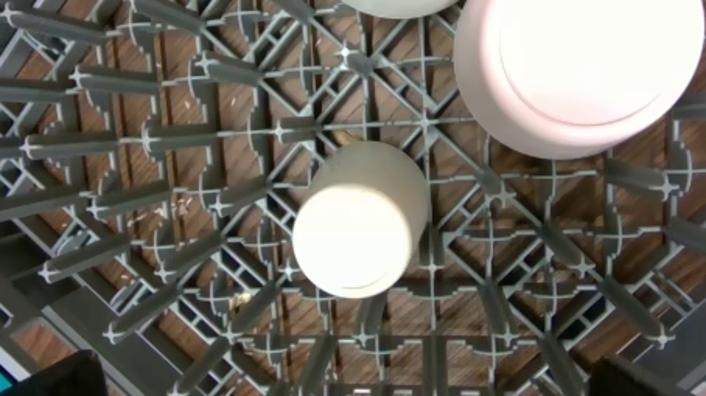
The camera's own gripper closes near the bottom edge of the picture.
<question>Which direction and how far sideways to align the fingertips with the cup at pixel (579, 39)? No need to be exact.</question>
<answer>Maybe 10 centimeters to the right.</answer>
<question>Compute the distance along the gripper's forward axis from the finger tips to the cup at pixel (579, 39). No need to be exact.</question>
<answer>16 centimeters in the pointing direction.</answer>
